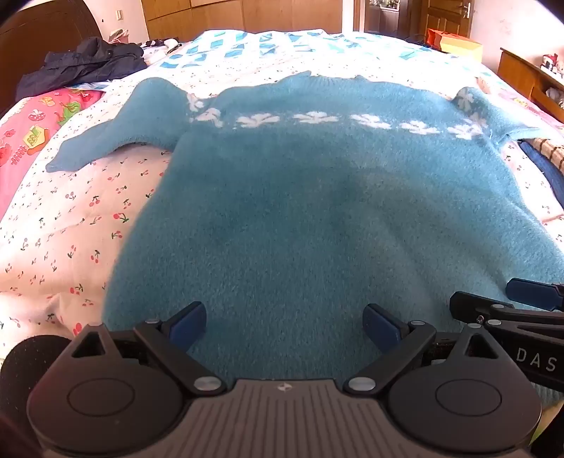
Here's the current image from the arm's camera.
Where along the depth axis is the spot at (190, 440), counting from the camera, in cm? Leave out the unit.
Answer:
4.1
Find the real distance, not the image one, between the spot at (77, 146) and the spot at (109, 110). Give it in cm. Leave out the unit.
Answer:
16.1
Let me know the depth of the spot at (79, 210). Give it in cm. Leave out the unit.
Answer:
22.2
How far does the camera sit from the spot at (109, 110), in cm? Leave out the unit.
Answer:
40.4
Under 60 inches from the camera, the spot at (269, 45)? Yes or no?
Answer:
yes
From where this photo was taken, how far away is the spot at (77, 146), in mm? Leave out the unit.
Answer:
304
